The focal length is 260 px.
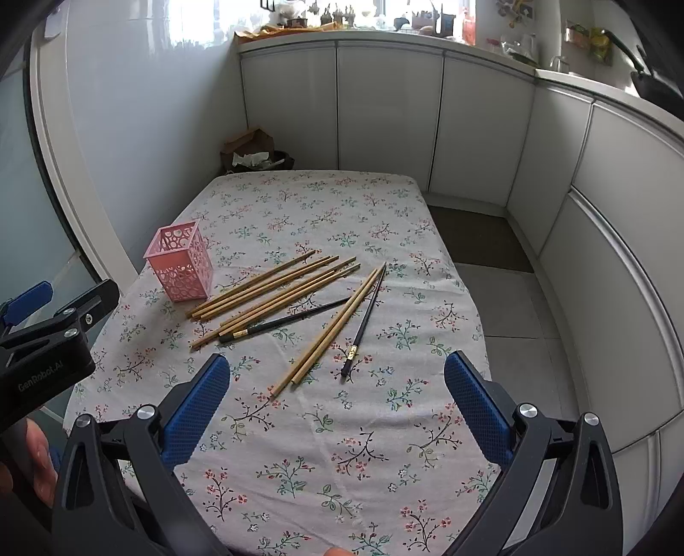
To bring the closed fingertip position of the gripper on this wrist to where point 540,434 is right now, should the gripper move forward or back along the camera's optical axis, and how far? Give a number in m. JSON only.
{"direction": "back", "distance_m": 0.079}

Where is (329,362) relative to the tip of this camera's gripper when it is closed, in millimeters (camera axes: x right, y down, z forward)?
(-11, 56, 177)

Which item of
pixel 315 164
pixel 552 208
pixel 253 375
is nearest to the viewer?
pixel 253 375

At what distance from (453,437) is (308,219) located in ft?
1.48

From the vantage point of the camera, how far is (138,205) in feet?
1.68

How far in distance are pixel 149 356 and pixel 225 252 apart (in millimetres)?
234

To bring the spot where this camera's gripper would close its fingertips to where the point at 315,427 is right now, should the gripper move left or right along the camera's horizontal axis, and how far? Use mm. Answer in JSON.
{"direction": "left", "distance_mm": 24}

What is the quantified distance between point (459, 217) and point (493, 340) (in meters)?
0.66

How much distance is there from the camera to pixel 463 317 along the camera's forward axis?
1.117 feet

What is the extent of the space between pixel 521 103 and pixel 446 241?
704 millimetres

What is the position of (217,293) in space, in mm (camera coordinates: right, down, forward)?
(-188, 15, 386)

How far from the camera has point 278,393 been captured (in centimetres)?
27.6

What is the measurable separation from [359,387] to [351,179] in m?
0.51

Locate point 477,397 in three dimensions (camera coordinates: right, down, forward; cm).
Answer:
(5.0, 4.0, 7.8)

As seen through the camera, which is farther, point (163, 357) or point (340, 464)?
point (163, 357)

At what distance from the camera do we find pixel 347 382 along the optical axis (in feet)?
0.94

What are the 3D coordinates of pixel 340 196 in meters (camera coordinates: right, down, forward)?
(0.006, -0.197, 0.578)

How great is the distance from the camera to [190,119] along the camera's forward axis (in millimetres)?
615

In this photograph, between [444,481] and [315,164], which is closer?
[444,481]

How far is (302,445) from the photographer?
0.766 ft

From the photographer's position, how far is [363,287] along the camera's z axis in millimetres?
384

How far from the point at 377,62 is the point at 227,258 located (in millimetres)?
883

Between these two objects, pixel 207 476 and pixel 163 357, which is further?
pixel 163 357

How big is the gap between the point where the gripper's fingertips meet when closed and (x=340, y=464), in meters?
0.17

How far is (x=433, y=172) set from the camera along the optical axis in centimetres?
100.3

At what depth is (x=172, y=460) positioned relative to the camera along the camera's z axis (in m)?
0.05

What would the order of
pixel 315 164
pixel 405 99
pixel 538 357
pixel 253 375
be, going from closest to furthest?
1. pixel 253 375
2. pixel 538 357
3. pixel 405 99
4. pixel 315 164
